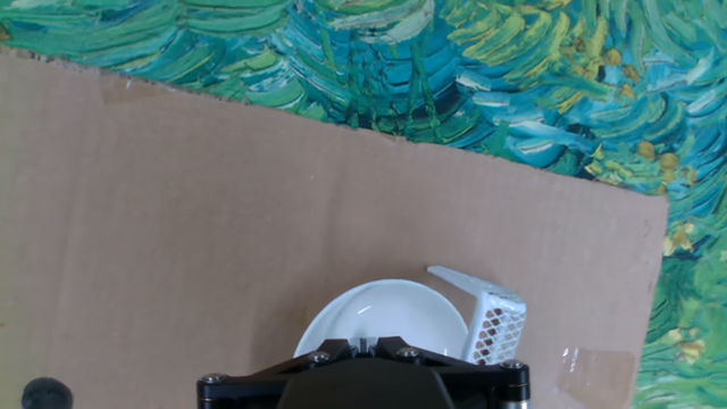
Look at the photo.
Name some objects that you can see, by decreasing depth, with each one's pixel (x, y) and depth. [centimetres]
white bowl: [416, 312], 28.3 cm
brown cardboard sheet: [152, 244], 25.2 cm
white perforated plastic basket: [499, 318], 23.8 cm

